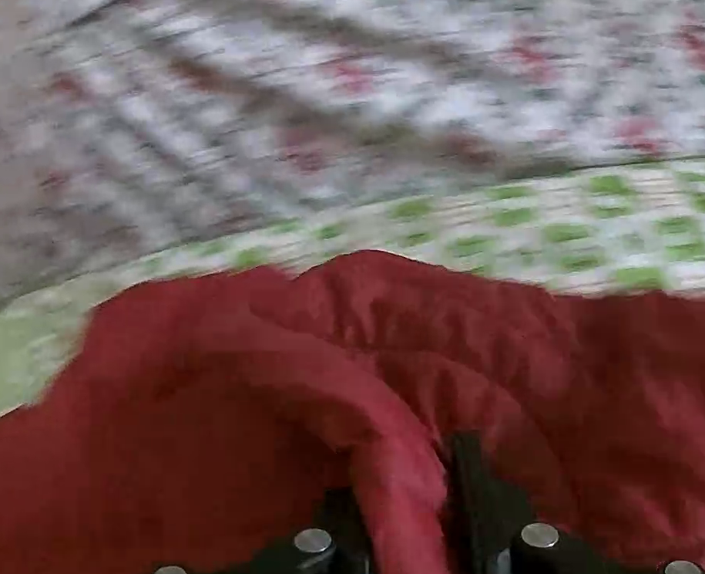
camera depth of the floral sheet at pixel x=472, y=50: 33 cm
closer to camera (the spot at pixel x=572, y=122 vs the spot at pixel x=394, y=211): the spot at pixel x=572, y=122
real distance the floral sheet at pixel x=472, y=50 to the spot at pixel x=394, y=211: 15 cm
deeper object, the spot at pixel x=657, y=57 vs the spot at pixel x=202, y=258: the spot at pixel x=202, y=258
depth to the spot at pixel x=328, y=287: 21 cm
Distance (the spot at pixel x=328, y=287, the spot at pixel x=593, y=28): 30 cm
